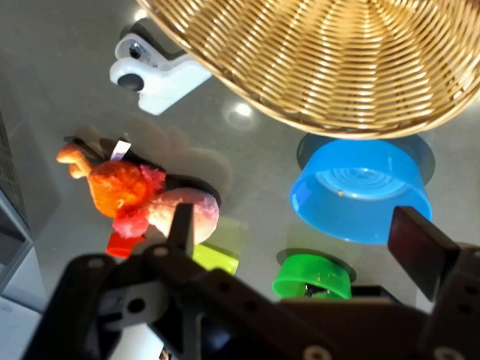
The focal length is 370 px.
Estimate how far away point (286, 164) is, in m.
0.392
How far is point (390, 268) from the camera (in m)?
0.493
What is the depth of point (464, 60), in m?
0.203
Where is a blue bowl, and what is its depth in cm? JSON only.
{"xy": [360, 178], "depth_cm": 36.1}
